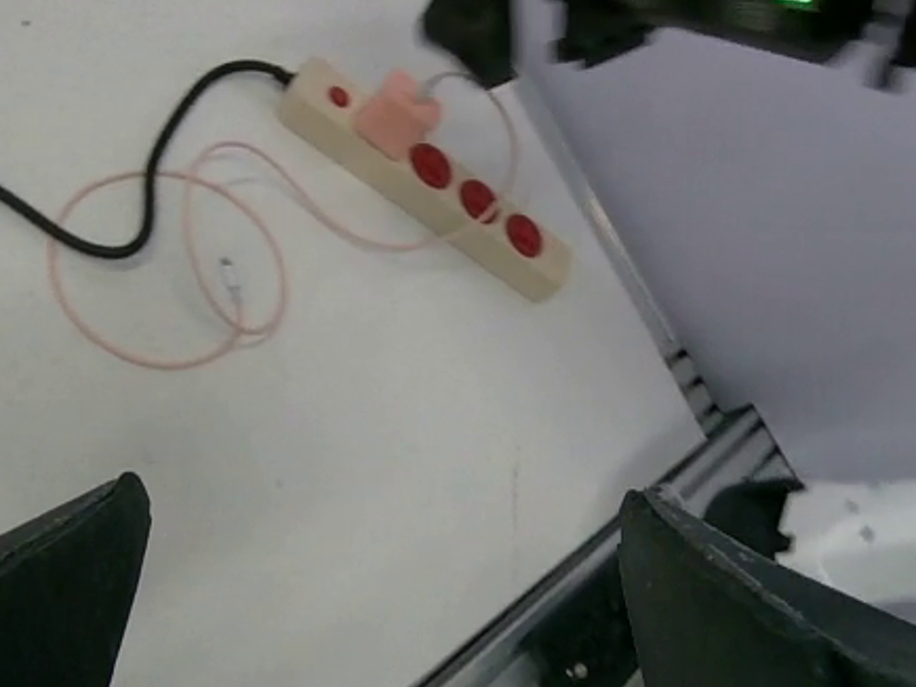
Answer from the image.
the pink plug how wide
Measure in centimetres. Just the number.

4.3

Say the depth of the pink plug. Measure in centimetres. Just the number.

53.9

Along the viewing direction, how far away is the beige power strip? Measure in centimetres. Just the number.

58.1

